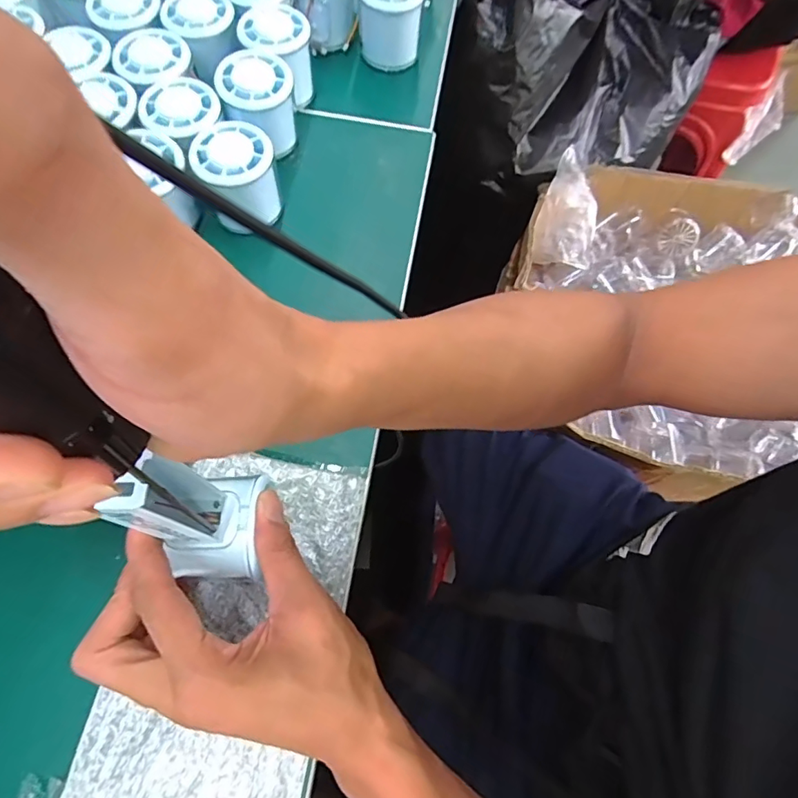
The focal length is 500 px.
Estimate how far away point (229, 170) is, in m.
0.349
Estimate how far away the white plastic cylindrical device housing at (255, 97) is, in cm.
40.0
